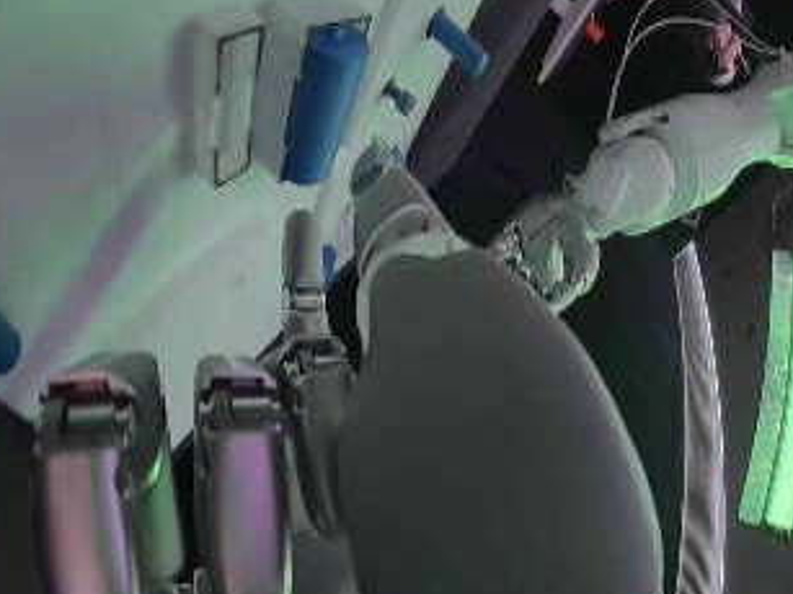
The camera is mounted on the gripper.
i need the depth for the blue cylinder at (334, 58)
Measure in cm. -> ~11.4 cm
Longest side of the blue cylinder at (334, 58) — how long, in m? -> ~0.062 m
